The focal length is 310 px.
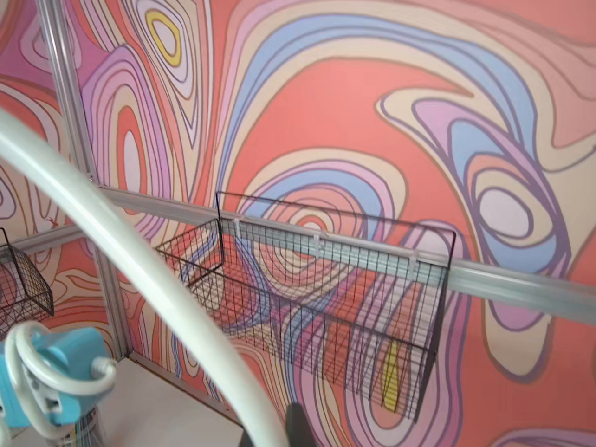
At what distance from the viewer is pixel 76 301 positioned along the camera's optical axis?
75.9 centimetres

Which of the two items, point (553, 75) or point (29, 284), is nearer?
point (553, 75)

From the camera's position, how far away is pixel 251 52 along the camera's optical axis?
0.503m

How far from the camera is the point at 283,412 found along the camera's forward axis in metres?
0.658

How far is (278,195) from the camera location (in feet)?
1.791

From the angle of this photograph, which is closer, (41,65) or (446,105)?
(446,105)

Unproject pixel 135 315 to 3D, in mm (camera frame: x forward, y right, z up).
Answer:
(834, -463, -243)

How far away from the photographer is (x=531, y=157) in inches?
14.69

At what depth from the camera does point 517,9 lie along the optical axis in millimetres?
353

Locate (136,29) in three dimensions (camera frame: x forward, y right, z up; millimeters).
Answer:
(586, -306, 337)

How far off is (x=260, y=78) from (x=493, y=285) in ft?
1.395

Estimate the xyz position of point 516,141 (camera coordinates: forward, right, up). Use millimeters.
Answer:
(376, 243, 84)

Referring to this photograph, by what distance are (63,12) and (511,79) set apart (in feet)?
2.694

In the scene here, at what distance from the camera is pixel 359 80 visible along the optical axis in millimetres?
442

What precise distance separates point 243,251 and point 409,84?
15.00 inches

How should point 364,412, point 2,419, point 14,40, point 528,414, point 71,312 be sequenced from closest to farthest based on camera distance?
1. point 2,419
2. point 528,414
3. point 364,412
4. point 14,40
5. point 71,312

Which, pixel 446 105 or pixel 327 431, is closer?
pixel 446 105

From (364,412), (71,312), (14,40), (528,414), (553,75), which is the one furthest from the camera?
(71,312)

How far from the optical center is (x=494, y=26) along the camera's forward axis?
365mm

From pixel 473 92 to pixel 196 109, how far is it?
43.7 centimetres

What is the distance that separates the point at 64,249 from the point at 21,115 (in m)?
0.288

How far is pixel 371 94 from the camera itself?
43.8 cm

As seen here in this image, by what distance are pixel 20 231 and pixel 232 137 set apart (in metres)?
0.519
